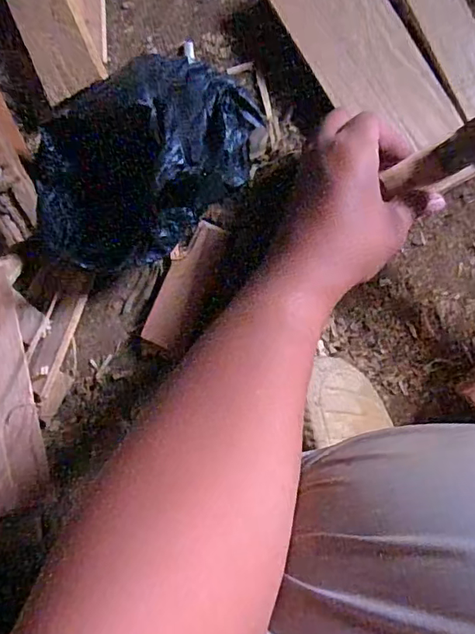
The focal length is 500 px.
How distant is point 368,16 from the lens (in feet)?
1.26

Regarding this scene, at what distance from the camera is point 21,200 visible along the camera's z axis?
0.39 m

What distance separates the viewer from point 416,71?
378 mm

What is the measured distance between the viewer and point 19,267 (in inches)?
16.19

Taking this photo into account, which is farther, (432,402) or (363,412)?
(432,402)

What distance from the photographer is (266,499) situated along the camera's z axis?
222mm

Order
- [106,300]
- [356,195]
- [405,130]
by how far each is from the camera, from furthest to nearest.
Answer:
[106,300]
[405,130]
[356,195]

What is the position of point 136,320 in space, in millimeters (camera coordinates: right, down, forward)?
(-86, 3, 424)

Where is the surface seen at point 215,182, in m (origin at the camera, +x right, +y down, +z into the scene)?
(-0.018, -0.109, 0.407)

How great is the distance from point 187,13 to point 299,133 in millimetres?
144

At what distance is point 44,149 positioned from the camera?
387 mm

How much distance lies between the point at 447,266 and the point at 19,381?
0.35 metres

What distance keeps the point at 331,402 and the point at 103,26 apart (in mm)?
362

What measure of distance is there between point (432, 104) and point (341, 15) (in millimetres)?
100

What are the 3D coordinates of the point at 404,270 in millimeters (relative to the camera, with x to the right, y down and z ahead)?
(131, -36, 391)

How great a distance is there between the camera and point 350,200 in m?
0.32

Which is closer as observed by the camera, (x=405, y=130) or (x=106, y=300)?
(x=405, y=130)

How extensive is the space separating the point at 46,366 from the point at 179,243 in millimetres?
148

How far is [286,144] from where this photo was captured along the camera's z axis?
0.41m

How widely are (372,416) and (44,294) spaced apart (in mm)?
271

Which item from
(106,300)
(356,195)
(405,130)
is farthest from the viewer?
(106,300)

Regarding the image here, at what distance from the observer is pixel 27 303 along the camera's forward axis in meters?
0.41
